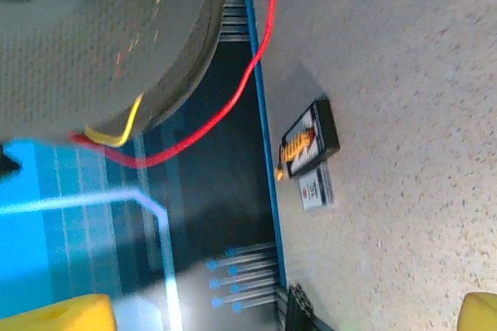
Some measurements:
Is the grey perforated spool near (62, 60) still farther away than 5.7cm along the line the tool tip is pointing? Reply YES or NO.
YES.

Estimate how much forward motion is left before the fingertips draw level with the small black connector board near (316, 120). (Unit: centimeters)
37.6cm.

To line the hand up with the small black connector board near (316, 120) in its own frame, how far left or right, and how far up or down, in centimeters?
4.1cm to the right / 7.5cm down.

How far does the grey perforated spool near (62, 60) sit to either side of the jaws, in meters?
0.113m to the left.

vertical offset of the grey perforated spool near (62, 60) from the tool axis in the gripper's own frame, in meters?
0.039m up.

